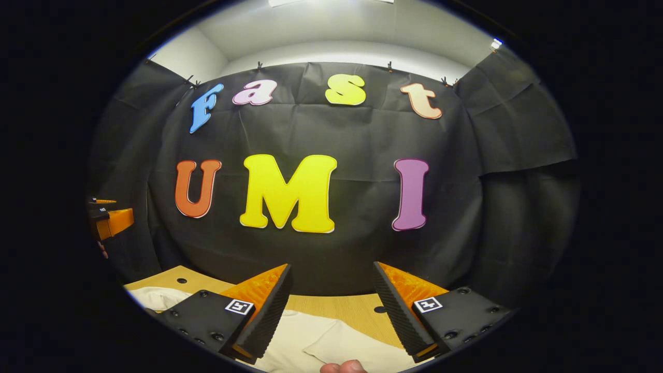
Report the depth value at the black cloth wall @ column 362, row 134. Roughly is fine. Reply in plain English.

The photo places the black cloth wall @ column 362, row 134 at a depth of 61 centimetres.

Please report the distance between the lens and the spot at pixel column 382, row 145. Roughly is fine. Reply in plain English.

The spot at pixel column 382, row 145 sits 60 centimetres from the camera.

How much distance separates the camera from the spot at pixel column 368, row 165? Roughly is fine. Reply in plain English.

The spot at pixel column 368, row 165 has a depth from the camera of 59 centimetres.

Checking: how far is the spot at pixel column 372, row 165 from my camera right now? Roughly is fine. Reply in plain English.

The spot at pixel column 372, row 165 lies at roughly 58 centimetres from the camera.

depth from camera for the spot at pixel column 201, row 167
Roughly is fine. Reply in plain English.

The camera sees the spot at pixel column 201, row 167 at a depth of 56 centimetres.

